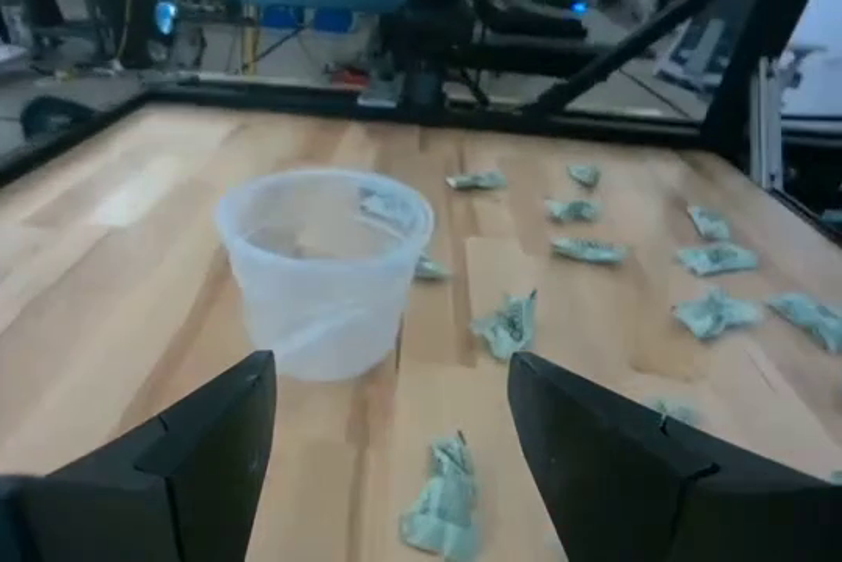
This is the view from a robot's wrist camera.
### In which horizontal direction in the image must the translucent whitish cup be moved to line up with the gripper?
Right

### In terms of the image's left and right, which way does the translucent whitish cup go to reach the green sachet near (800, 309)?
Right

